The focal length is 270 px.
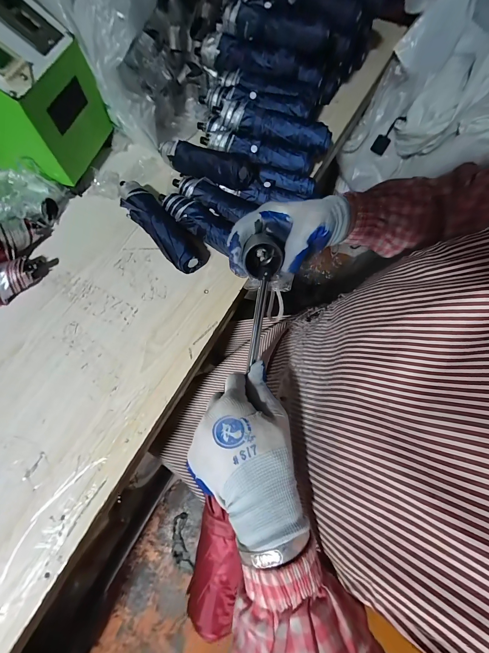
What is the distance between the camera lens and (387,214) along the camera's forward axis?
32.5 centimetres

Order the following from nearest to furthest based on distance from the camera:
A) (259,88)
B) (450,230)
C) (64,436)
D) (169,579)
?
1. (450,230)
2. (64,436)
3. (259,88)
4. (169,579)

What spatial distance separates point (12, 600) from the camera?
0.31 m

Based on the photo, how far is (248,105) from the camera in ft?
1.59

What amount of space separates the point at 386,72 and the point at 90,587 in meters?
1.74

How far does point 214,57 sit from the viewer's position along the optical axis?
1.737 feet

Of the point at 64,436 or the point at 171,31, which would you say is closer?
the point at 64,436

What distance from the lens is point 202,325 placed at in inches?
17.30

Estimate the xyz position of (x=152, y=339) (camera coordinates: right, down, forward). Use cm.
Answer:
(-14.6, 2.1, 42.6)

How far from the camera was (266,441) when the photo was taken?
21.6 centimetres

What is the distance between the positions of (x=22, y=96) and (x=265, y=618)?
0.64 m

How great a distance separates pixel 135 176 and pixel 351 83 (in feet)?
1.92

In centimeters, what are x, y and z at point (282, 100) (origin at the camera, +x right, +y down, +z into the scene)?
(7.3, -43.7, 51.6)

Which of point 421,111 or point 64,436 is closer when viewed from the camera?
point 64,436

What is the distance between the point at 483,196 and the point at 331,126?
0.46 meters

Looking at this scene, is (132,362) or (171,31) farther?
(171,31)

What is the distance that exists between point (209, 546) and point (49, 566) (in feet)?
0.77

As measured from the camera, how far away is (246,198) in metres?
0.49

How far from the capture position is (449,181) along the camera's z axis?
0.33m

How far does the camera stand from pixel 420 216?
31.6cm

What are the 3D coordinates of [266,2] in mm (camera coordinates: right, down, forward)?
(38, -564, 465)

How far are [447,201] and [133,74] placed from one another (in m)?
0.60

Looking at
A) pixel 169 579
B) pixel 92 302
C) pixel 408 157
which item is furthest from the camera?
pixel 169 579
